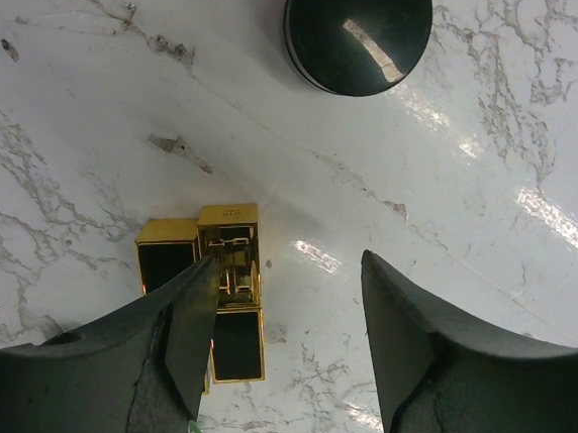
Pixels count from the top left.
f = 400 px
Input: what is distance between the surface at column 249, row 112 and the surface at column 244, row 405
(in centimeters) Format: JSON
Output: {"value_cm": 14.8}
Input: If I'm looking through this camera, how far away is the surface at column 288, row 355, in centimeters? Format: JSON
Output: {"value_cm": 19.8}
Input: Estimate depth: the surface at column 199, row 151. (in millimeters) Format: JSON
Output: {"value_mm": 159}
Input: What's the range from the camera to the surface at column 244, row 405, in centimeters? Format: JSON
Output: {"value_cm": 20.6}
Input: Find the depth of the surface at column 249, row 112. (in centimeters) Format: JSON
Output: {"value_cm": 15.6}
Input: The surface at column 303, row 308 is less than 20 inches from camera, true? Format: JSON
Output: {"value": true}
